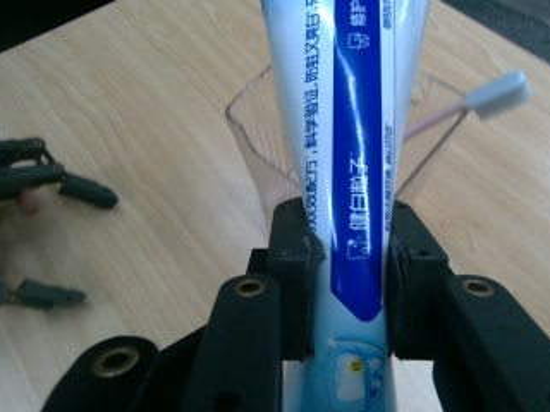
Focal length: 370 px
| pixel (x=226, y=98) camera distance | 368 mm. |
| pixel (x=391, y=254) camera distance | 81 mm. |
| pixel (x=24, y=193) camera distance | 301 mm. |
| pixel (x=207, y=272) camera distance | 286 mm. |
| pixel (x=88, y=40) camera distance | 435 mm. |
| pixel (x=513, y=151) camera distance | 306 mm. |
